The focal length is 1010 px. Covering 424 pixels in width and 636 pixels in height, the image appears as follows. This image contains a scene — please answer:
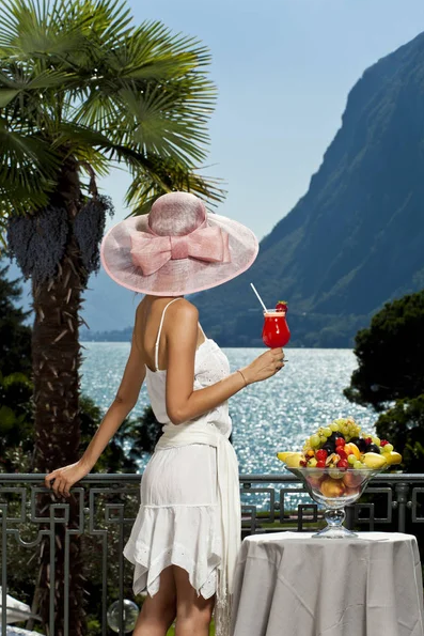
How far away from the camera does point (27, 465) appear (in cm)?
1458

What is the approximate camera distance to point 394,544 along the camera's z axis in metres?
3.09

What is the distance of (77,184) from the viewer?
947cm

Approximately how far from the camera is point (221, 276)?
3105mm

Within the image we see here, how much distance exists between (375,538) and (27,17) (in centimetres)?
646

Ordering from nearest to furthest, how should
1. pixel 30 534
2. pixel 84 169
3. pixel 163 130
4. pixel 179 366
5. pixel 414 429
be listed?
pixel 179 366 → pixel 163 130 → pixel 84 169 → pixel 30 534 → pixel 414 429

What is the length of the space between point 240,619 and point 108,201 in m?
6.80

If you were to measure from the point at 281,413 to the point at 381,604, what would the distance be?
72.6 m

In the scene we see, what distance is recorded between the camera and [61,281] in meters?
9.20

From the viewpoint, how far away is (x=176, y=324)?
2941mm

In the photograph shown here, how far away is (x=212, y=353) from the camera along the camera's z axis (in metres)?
3.04

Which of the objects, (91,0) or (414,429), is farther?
(414,429)

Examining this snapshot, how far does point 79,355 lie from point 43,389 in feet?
1.49

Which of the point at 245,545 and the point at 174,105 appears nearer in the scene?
the point at 245,545

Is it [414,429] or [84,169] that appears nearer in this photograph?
[84,169]

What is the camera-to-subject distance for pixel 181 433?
10.0ft

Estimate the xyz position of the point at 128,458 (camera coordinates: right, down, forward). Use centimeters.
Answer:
(-182, 305, 2206)

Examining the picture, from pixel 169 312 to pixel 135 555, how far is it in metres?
0.75

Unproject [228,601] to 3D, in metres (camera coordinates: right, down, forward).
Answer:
(0.05, 0.89, 3.16)

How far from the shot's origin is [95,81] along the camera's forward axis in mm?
8561

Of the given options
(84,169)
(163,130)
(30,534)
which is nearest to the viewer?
(163,130)

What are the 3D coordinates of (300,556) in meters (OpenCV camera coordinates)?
(0.27, 0.72, 3.07)

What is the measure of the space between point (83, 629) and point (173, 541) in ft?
23.2
